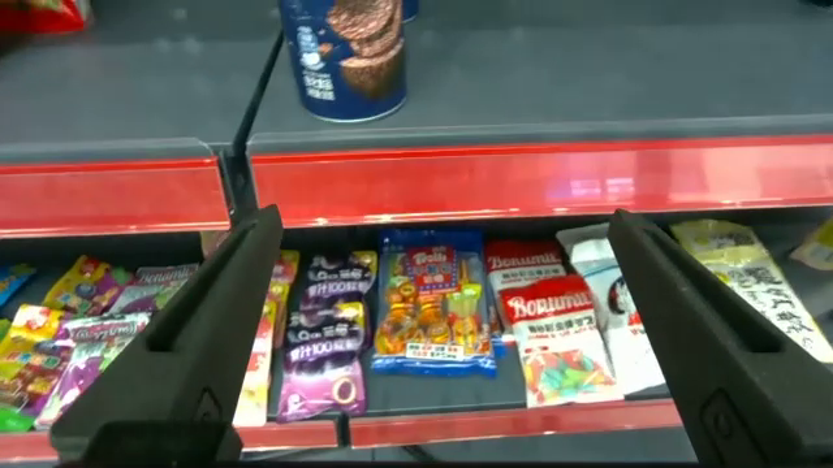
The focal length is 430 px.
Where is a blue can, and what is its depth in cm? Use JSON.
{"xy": [345, 40], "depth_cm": 20.9}
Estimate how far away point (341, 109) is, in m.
0.234
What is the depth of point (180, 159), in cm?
22.9
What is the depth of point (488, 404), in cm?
53.7
